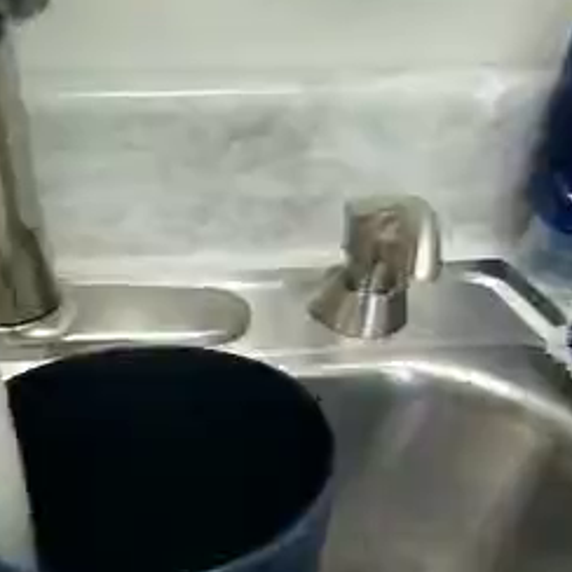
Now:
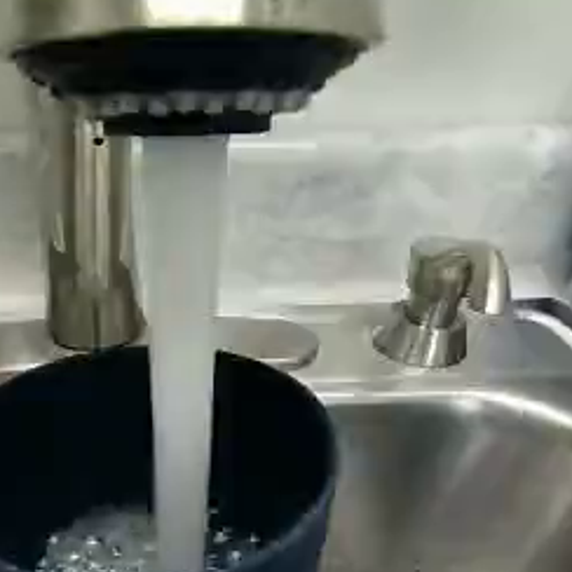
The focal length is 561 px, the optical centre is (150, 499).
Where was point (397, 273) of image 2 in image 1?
[335, 234]
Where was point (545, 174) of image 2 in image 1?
[493, 123]
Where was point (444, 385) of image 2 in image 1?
[383, 356]
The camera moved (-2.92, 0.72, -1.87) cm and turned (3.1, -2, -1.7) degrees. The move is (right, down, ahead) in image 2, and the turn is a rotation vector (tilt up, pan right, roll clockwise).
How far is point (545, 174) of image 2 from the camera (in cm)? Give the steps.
Same point in image 1: (493, 123)
Lens distortion: too large to triangulate
Estimated depth: about 34.8 cm
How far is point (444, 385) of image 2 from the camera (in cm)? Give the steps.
Same point in image 1: (383, 356)
Lens distortion: small
Corrected for the turn = (383, 356) rotated by (-3.1, 2, 1.7) degrees = (407, 393)
Shift in x = 407 - 444 = -37 px
Pixels from centre = 407 - 150 = 257 px
Depth = (focal length * move right - pixels from centre * move ahead) / shift = (561 * (-2.92) - 257 * (-1.87)) / (-37) = (-1638.12 - (-480.59)) / (-37) = -1157.53 / (-37) = 31.3 cm
